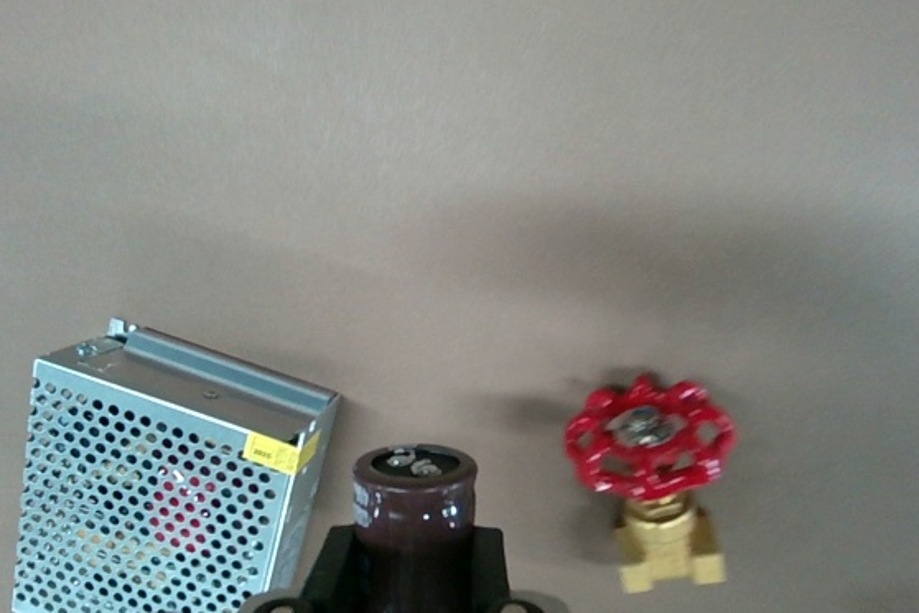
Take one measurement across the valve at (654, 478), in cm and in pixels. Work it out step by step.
Actual span: about 7.0 cm
Edges: (642, 376), (667, 577)
Span in the image = sqrt((667 - 642)^2 + (577 - 376)^2) = 203 px
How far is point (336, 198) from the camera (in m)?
0.229
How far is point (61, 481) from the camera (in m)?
0.232
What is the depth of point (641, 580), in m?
0.220
